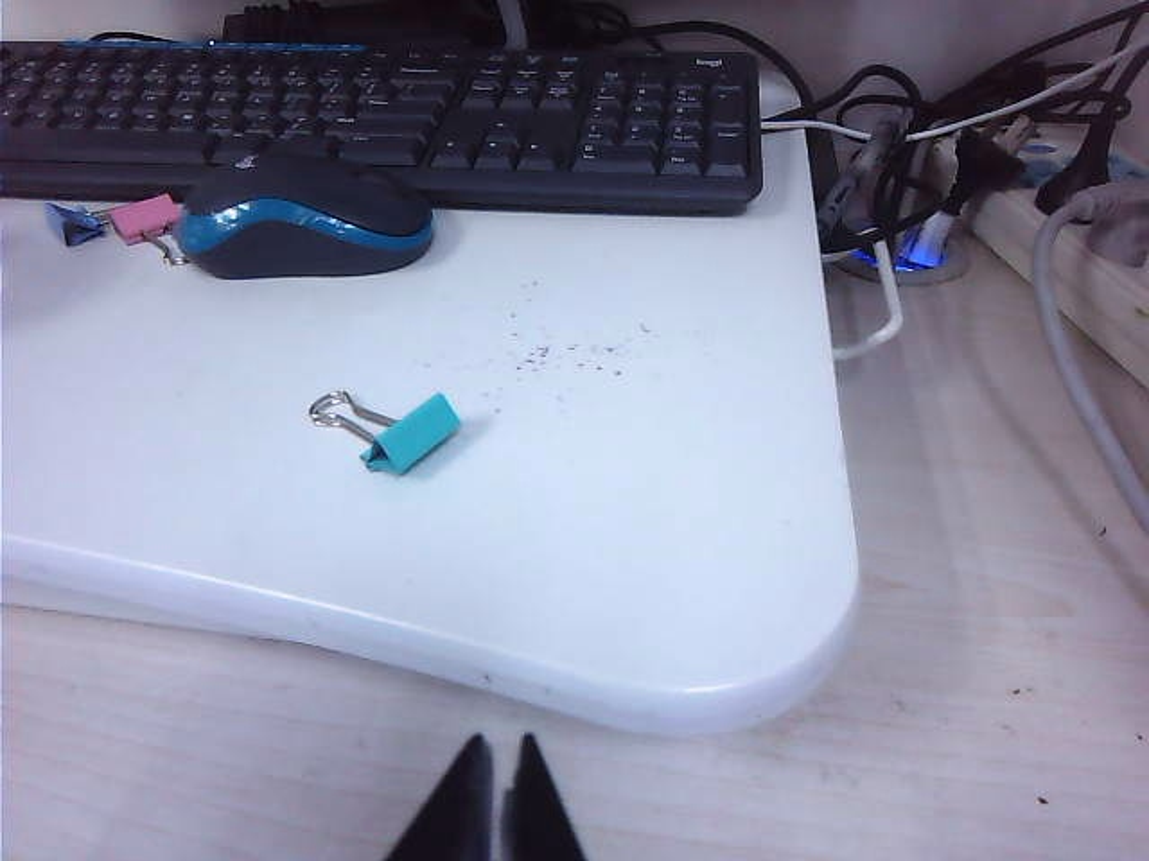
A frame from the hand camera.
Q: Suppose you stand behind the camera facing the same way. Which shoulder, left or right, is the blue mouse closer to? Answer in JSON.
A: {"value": "left"}
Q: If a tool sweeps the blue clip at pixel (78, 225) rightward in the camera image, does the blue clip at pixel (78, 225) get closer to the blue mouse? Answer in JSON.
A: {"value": "yes"}
